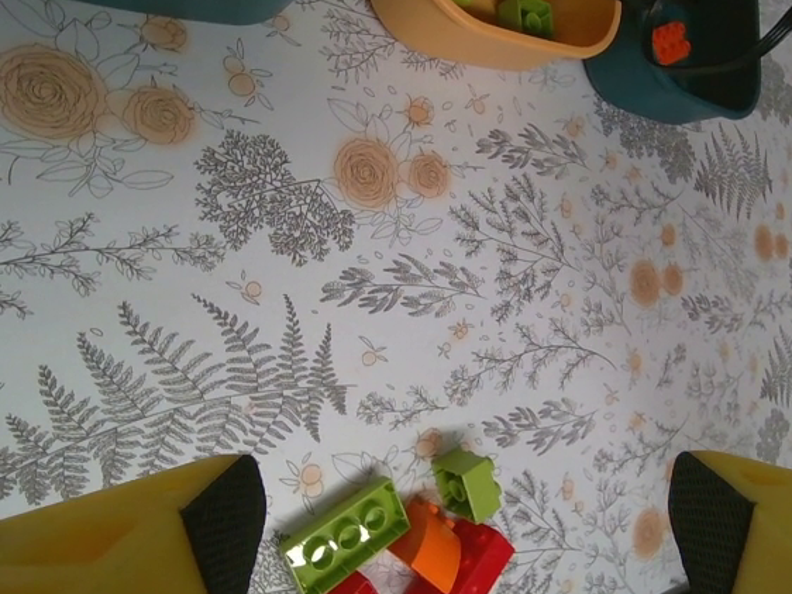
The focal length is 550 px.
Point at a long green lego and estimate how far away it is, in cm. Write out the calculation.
Location: (333, 539)
Edge pixels: (292, 573), (398, 494)
Size in pixels = √((398 − 292)² + (573 − 494)²) = 132 px
Physical size ≈ 6.4 cm
Distance from the camera = focal length × physical size / size in pixels = 550 × 6.4 / 132 = 26.7 cm
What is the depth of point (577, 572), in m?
0.390
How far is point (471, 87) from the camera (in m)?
0.358
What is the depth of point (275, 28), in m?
0.283
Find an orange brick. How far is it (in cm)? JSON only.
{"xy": [671, 42], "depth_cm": 47.4}
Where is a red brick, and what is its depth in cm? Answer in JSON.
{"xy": [479, 577], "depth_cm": 30.1}
